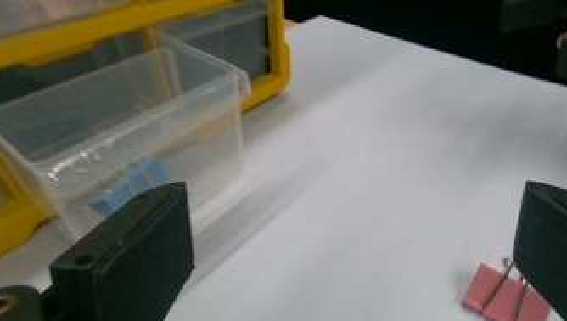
Q: Which one's nearer, the clip near (508, 301) or the spot at pixel (544, 179)?
(A) the spot at pixel (544, 179)
(B) the clip near (508, 301)
A: (B)
Q: Distance of the spot at pixel (143, 68) from the lens?
(A) 10 inches
(B) 15 inches
(C) 4 inches
(D) 6 inches
A: (A)
Q: Quick one: depth of the spot at pixel (554, 136)?
(A) 13 inches
(B) 28 inches
(C) 6 inches
(D) 60 inches
A: (A)
Q: From this vantage point, how far off is the spot at pixel (308, 189)?
(A) 7 inches
(B) 11 inches
A: (B)
Q: Tell me the distance from the viewpoint to the spot at pixel (272, 315).
(A) 8 inches
(B) 17 inches
A: (A)
Q: What's the distance from my viewpoint to the spot at pixel (505, 298)?
(A) 8 inches
(B) 4 inches
(C) 16 inches
(D) 34 inches
A: (A)
Q: Find the distance between the spot at pixel (131, 146) and the camera.
(A) 20 inches
(B) 7 inches
(C) 10 inches
(D) 14 inches
A: (B)
